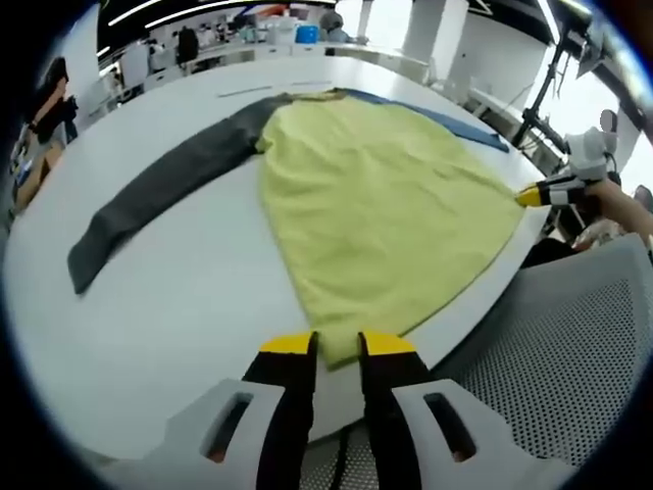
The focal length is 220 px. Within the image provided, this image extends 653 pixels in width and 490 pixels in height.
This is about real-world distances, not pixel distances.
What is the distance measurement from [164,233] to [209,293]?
9.1 centimetres

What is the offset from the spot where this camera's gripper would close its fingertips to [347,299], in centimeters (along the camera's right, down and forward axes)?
(1.1, -1.0, 2.2)

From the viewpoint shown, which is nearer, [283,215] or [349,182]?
[283,215]

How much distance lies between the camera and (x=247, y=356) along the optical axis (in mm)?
117

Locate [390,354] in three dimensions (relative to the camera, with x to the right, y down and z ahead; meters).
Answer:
(0.025, 0.051, 0.086)

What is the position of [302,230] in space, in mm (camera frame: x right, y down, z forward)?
(-27, -10, 178)

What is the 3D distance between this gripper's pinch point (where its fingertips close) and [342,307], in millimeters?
21

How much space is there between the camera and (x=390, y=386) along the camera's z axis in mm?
64

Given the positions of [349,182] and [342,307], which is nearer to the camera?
[342,307]

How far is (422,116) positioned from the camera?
0.351m

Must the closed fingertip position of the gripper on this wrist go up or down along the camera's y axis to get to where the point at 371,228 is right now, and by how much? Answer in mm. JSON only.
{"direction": "up", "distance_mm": 62}

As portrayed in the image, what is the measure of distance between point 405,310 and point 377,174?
15.2 cm

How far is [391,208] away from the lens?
0.202 metres

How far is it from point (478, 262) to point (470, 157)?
0.758 ft

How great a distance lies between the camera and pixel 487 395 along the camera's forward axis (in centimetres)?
9.7

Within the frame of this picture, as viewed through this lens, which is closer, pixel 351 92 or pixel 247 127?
pixel 247 127

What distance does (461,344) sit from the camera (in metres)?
0.133

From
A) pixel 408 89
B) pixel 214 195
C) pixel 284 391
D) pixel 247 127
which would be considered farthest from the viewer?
pixel 408 89

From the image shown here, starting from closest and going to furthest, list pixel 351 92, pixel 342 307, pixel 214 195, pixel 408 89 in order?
1. pixel 342 307
2. pixel 214 195
3. pixel 351 92
4. pixel 408 89

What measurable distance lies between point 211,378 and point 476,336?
0.653 feet

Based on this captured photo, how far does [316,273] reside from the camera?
0.157 meters

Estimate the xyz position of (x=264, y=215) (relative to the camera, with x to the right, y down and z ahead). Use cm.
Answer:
(-6.3, -2.3, 18.6)

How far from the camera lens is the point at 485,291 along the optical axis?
0.161 metres

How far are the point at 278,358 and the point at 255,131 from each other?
0.280 m

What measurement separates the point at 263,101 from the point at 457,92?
11.939 feet

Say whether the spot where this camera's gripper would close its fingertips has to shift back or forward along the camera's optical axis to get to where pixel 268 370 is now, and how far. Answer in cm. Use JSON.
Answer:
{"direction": "back", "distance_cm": 5.1}

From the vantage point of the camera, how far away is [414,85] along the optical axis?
60.0cm
